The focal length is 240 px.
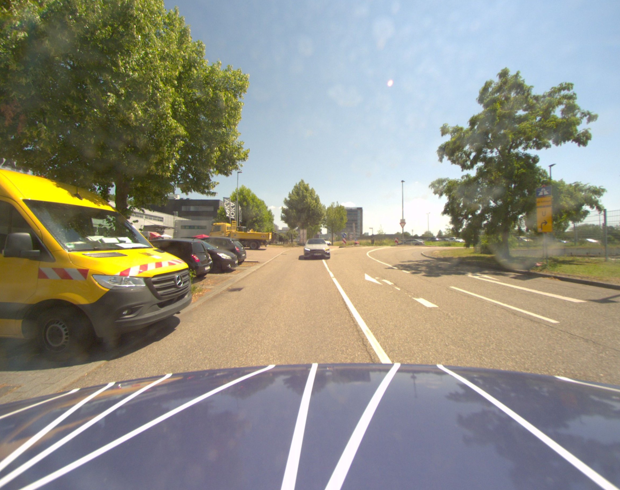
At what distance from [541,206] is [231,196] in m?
44.0

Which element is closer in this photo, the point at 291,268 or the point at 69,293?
the point at 69,293

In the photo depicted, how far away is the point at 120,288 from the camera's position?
3287mm

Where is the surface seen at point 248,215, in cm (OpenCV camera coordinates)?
(-1147, -550, 4571)

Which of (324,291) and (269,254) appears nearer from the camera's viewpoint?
(324,291)

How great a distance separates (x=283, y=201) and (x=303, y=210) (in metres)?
3.91

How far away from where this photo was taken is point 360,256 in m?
19.6

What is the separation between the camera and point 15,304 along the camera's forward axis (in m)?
3.07

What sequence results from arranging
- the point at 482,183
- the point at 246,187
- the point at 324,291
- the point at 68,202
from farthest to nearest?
1. the point at 246,187
2. the point at 482,183
3. the point at 324,291
4. the point at 68,202

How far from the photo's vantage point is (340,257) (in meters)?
19.0

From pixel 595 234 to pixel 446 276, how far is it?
6118 millimetres

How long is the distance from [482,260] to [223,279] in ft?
46.6

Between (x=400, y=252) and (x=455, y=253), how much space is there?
15.0 ft

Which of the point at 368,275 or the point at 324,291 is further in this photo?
the point at 368,275

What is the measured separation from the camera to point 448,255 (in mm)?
18208

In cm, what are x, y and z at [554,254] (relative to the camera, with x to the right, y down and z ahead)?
(2008, 75, 1958)

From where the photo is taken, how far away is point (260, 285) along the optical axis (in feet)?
28.9

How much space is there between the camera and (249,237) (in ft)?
84.6

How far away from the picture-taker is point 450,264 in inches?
516

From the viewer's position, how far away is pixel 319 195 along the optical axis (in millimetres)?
38071

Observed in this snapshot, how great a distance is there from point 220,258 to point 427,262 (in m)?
12.3

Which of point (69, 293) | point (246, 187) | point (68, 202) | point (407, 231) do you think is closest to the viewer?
point (69, 293)

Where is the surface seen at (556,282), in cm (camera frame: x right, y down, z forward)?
(794, 120, 771)
